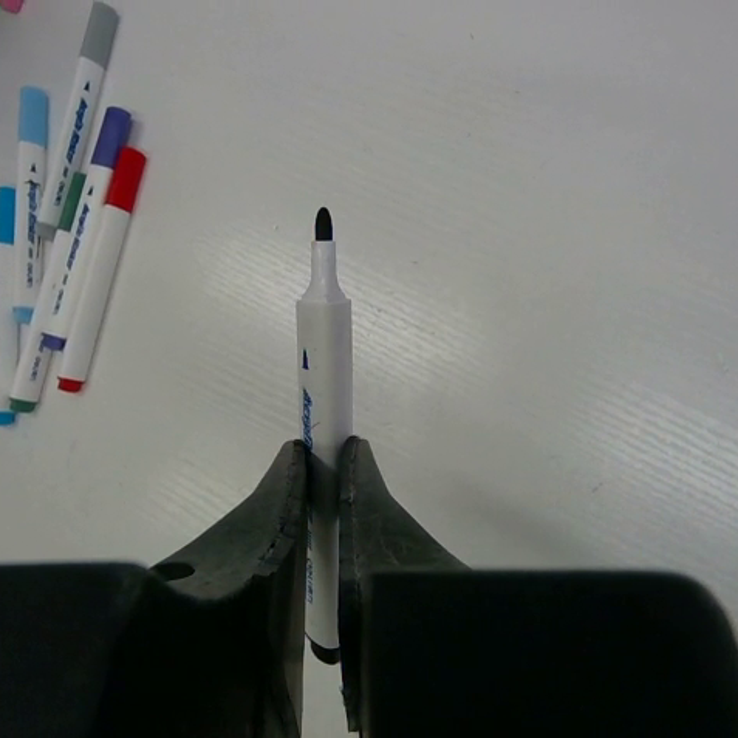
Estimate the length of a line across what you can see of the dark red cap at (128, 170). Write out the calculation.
Physical size ~ 3.0 cm
Edge pixels: (118, 208), (135, 148)
Size in pixels = sqrt((135 - 118)**2 + (208 - 148)**2) = 62 px
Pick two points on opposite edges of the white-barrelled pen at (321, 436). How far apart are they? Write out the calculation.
Physical size ~ 1.0 cm
Edge pixels: (302, 436), (347, 436)
Size in pixels = 347 - 302 = 45 px
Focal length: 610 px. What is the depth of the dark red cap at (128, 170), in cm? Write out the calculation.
Distance = focal length * physical size / size in pixels = 610 * 3.0 / 62 = 29.5 cm
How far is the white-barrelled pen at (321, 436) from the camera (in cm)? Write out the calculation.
Distance = focal length * physical size / size in pixels = 610 * 1.0 / 45 = 13.6 cm
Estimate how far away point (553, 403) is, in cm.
24.5
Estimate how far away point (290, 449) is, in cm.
13.5
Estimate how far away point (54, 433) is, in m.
0.298
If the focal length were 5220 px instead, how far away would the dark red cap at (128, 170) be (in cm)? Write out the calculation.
Distance = focal length * physical size / size in pixels = 5220 * 3.0 / 62 = 252.6 cm
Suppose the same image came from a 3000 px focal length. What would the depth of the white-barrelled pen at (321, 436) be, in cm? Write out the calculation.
Distance = focal length * physical size / size in pixels = 3000 * 1.0 / 45 = 66.7 cm
